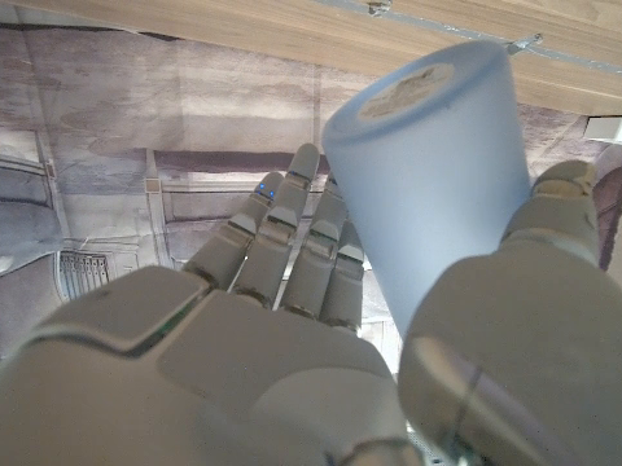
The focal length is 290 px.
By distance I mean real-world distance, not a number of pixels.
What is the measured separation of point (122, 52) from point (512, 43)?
556 mm

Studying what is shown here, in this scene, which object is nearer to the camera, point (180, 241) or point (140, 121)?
point (140, 121)

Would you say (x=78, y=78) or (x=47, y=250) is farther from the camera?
(x=47, y=250)

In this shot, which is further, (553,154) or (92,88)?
(553,154)

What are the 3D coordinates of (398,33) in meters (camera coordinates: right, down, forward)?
(0.101, -0.213, 0.338)

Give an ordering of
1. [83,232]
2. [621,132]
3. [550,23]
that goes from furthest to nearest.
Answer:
[621,132]
[83,232]
[550,23]

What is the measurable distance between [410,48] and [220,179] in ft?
1.21

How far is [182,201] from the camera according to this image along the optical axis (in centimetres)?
55.1

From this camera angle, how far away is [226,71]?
511 mm

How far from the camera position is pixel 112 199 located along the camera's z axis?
0.54 metres

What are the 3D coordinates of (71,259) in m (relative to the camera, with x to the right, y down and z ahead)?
(-0.469, 0.049, 0.570)

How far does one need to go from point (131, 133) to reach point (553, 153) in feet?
3.00

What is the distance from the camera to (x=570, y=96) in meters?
0.53

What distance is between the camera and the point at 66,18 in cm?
45.8

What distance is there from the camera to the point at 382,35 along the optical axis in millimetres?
353

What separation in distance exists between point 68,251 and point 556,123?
3.552ft

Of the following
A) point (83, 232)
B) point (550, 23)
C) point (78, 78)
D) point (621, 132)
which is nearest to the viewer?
point (550, 23)

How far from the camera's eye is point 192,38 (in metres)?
0.47

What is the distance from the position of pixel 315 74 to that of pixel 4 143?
540 millimetres

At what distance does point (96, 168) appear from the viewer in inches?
20.71

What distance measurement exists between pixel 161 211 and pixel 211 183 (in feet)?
0.35

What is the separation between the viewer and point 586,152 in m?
0.71

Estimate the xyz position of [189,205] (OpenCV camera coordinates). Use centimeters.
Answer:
(-23.2, -4.8, 55.6)
